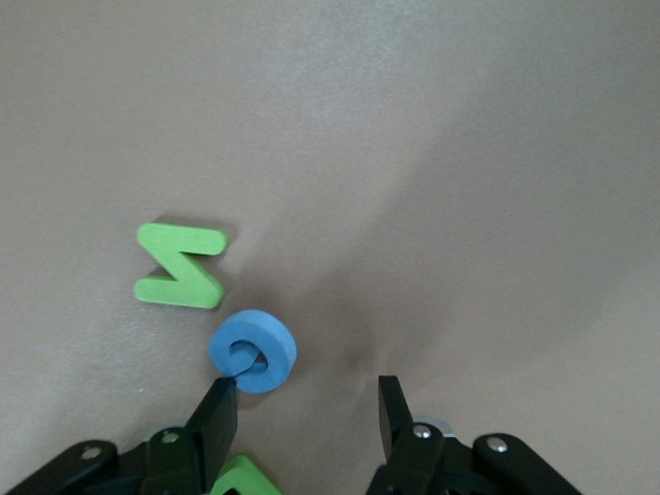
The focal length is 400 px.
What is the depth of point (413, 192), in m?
0.15
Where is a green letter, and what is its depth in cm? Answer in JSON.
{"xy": [191, 286], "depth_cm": 14.7}
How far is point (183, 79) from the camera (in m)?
0.15
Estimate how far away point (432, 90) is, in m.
0.15
